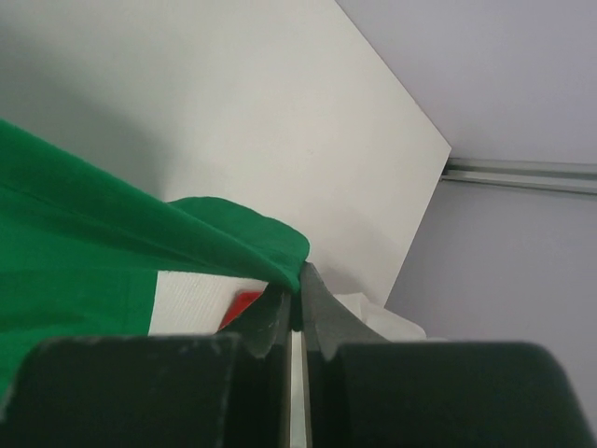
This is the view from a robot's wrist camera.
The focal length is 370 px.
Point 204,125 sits 0.290 meters from the camera.
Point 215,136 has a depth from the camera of 0.297 meters.
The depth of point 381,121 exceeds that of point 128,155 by 0.153 meters.
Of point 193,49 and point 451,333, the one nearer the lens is point 193,49.
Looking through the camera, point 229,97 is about 0.298 meters away.
